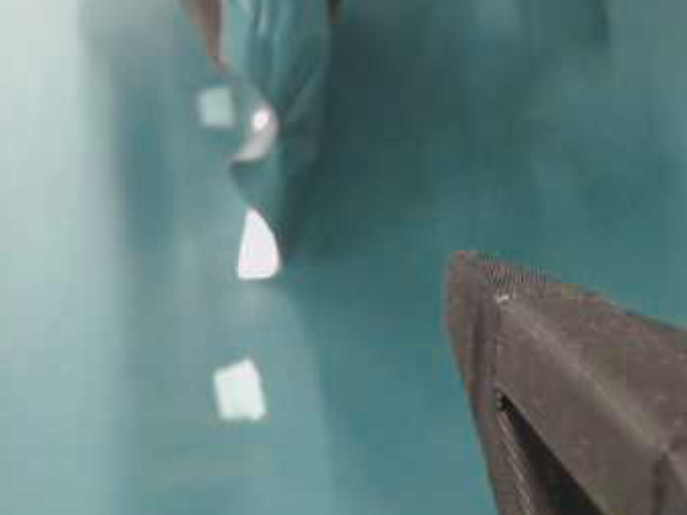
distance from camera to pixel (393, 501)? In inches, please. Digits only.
9.0

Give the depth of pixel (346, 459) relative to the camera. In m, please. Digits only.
0.231

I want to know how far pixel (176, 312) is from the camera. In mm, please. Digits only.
241

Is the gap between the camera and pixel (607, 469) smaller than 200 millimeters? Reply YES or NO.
YES

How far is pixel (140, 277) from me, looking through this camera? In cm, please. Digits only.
24.3

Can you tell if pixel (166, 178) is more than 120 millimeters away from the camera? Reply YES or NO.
YES

